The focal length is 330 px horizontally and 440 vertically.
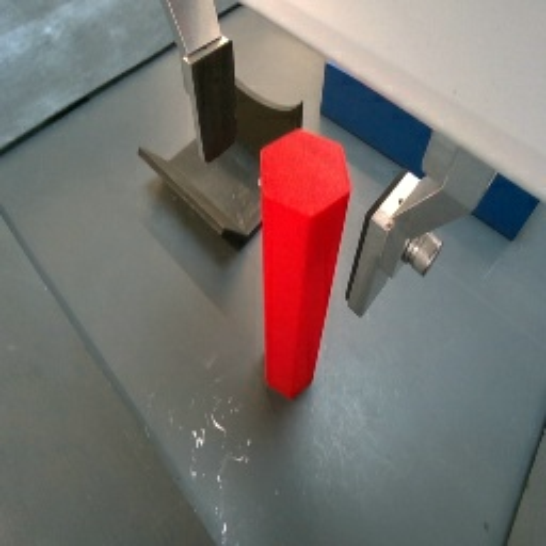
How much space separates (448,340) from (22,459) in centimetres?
29.7

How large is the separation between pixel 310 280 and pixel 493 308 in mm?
214

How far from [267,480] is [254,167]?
0.23 metres

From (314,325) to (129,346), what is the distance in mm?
162

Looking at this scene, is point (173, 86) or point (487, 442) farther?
point (173, 86)

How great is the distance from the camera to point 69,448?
0.639 feet

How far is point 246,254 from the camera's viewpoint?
310 millimetres

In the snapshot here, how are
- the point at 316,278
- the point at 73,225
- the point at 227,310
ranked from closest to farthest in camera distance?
the point at 316,278 < the point at 227,310 < the point at 73,225

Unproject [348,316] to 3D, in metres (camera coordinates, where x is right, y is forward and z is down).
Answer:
(0.069, 0.280, 0.028)

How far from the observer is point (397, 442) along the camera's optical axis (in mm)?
235

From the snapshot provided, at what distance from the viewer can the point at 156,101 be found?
419 millimetres

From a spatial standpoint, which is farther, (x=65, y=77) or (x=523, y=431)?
(x=65, y=77)

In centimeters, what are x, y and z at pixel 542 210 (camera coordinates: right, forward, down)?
(27.6, 33.0, -4.7)

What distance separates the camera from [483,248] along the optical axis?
310 millimetres

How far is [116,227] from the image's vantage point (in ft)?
1.07

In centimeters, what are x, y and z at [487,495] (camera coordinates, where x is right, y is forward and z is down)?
(14.7, 22.0, 11.2)

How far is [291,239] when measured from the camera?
5.57 inches

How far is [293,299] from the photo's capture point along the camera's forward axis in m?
0.17

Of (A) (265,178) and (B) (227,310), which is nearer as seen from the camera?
(A) (265,178)

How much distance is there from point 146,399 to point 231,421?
6.7cm

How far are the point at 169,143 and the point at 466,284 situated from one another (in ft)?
1.06

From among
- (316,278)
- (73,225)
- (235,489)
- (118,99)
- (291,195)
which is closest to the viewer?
(291,195)

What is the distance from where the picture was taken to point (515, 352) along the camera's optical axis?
10.38 inches
